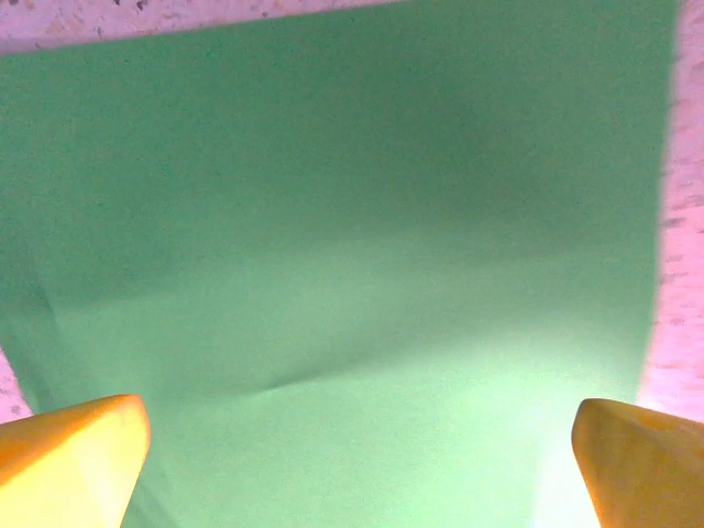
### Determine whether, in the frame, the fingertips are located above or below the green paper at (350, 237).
below

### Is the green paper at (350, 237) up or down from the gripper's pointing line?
up

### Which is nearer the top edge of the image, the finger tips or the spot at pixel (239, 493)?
the finger tips

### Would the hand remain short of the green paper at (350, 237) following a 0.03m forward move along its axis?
yes

